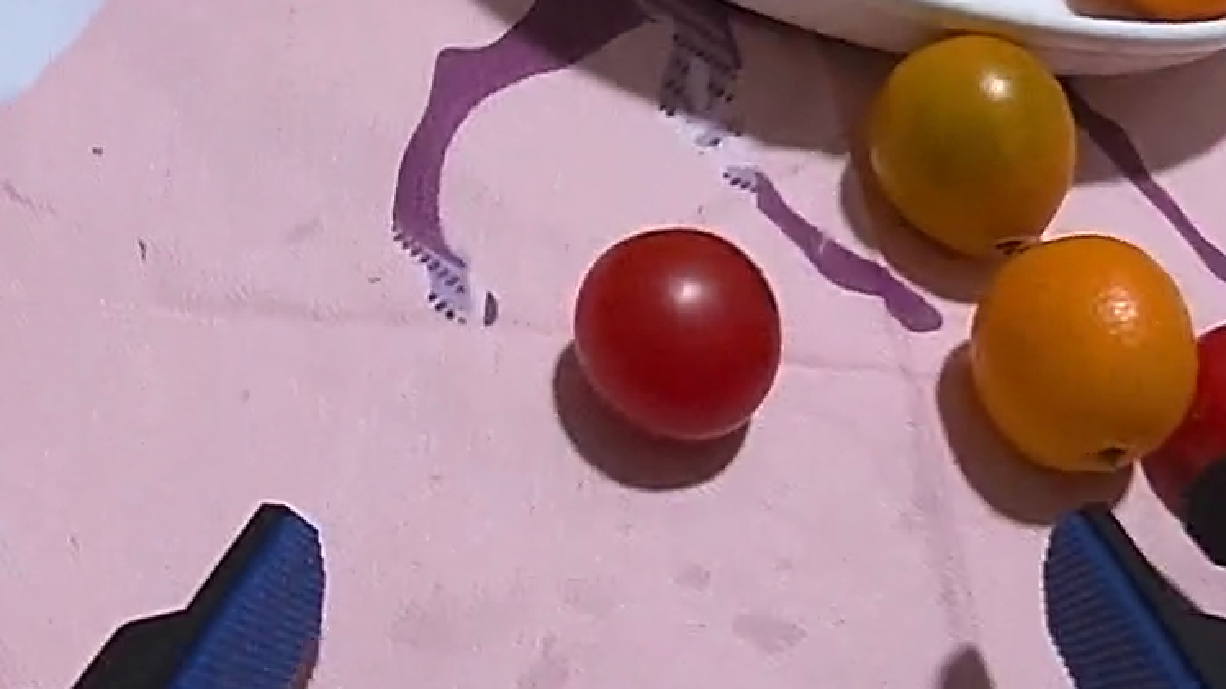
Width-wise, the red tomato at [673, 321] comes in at 0.028 meters.
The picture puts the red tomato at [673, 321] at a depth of 0.133 meters.
